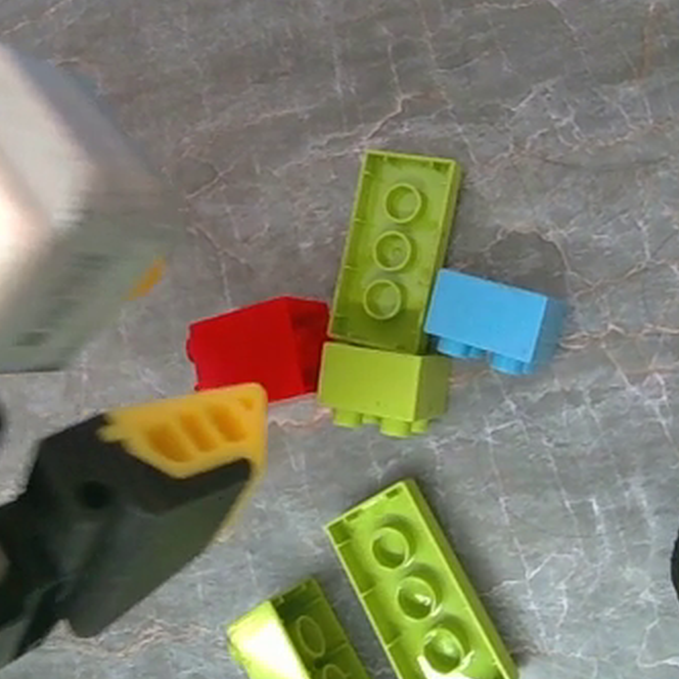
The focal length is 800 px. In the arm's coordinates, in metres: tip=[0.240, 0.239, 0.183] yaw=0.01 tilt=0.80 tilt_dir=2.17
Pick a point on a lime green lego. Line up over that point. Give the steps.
Lime green lego: pixel (444, 649)
Going straight down, the gripper lands at: (573, 437)
Error right in the image ≈ -0.039 m
Error up in the image ≈ -0.063 m
Image right, in the arm's axes = (cos(yaw), sin(yaw)) = (cos(0.01), sin(0.01)) = (1.000, 0.010)
Image up, in the arm's axes = (-sin(yaw), cos(yaw)) = (-0.010, 1.000)
Move = error right * image right + error up * image up = -0.039 * (1.000, 0.010) + (-0.063) * (-0.010, 1.000) = (-0.038, -0.063) m
Goal = tip + move = (0.240, 0.239) + (-0.038, -0.063) = (0.202, 0.176) m
Length of the move = sqrt((-0.038)^2 + (-0.063)^2) = 0.074 m
Lined up to begin with (within 0.02 m)? 0.074 >= 0.02, so no
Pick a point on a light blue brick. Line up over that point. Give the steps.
Light blue brick: pixel (504, 326)
Going straight down, the gripper lands at: (573, 437)
Error right in the image ≈ -0.011 m
Error up in the image ≈ 0.032 m
Image right, in the arm's axes = (cos(yaw), sin(yaw)) = (cos(0.01), sin(0.01)) = (1.000, 0.010)
Image up, in the arm's axes = (-sin(yaw), cos(yaw)) = (-0.010, 1.000)
Move = error right * image right + error up * image up = -0.011 * (1.000, 0.010) + 0.032 * (-0.010, 1.000) = (-0.011, 0.032) m
Goal = tip + move = (0.240, 0.239) + (-0.011, 0.032) = (0.229, 0.271) m
Length of the move = sqrt((-0.011)^2 + 0.032^2) = 0.034 m
Lined up to begin with (within 0.02 m)? 0.034 >= 0.02, so no
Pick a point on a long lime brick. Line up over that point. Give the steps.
Long lime brick: pixel (403, 205)
Going straight down, the gripper lands at: (573, 437)
Error right in the image ≈ -0.047 m
Error up in the image ≈ 0.074 m
Image right, in the arm's axes = (cos(yaw), sin(yaw)) = (cos(0.01), sin(0.01)) = (1.000, 0.010)
Image up, in the arm's axes = (-sin(yaw), cos(yaw)) = (-0.010, 1.000)
Move = error right * image right + error up * image up = -0.047 * (1.000, 0.010) + 0.074 * (-0.010, 1.000) = (-0.048, 0.074) m
Goal = tip + move = (0.240, 0.239) + (-0.048, 0.074) = (0.192, 0.313) m
Length of the move = sqrt((-0.048)^2 + 0.074^2) = 0.088 m
Lined up to begin with (within 0.02 m)? 0.088 >= 0.02, so no
